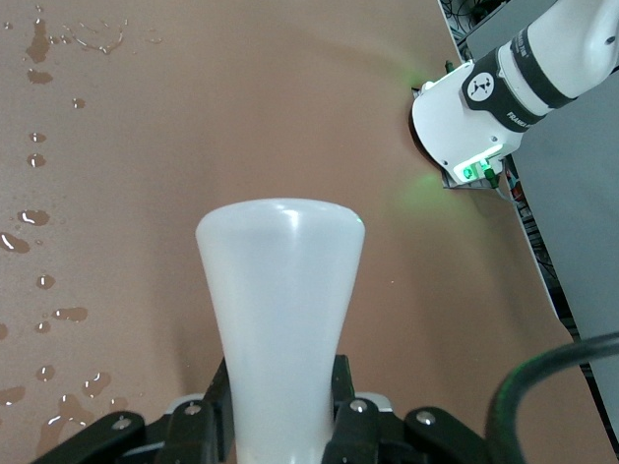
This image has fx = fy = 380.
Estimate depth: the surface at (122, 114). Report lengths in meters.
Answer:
Roughly 0.353 m from the viewpoint.
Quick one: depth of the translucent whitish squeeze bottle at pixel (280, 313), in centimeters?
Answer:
I'd estimate 12.8 cm.
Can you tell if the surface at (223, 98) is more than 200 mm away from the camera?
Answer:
yes
